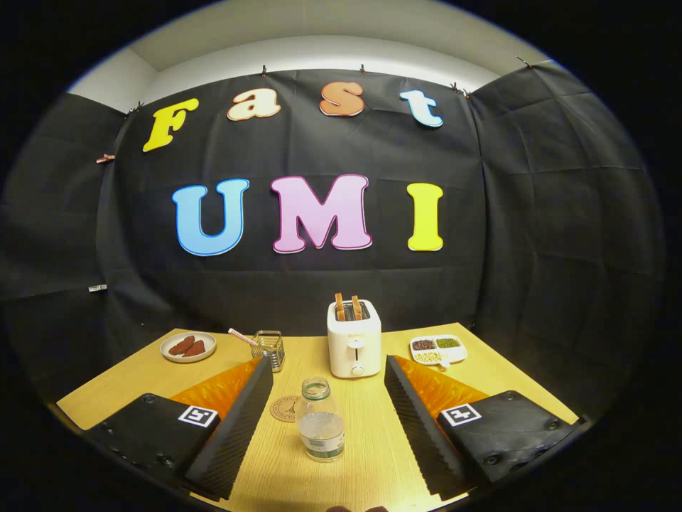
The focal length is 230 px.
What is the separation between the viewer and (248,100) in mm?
765

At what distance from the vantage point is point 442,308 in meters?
0.91

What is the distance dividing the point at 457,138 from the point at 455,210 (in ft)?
1.45

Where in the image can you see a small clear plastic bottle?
(320, 425)

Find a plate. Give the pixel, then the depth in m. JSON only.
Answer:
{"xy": [188, 348], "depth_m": 0.583}

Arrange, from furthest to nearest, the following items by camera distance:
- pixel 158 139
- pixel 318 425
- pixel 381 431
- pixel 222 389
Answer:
pixel 158 139 → pixel 381 431 → pixel 318 425 → pixel 222 389

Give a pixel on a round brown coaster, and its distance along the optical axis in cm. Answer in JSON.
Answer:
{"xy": [284, 409], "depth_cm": 35.9}

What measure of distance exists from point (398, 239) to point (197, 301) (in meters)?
0.84

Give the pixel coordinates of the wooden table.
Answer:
(368, 455)

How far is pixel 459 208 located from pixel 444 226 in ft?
0.42

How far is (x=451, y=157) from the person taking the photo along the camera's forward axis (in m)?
0.89

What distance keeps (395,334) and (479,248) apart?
594mm

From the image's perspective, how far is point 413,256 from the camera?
0.87 m

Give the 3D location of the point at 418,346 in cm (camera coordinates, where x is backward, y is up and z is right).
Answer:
(-60.1, -29.8, 22.7)

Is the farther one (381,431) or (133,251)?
(133,251)

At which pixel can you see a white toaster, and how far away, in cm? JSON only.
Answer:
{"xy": [354, 338], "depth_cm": 47.4}

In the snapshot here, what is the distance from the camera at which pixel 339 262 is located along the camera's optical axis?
0.83m

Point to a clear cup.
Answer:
(269, 348)

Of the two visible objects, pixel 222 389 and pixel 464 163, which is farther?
pixel 464 163

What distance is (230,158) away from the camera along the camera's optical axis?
764mm

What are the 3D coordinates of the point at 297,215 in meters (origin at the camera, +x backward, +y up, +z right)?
(-0.801, 0.164, -0.153)

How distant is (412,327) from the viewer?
0.89m

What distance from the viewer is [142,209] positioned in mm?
720
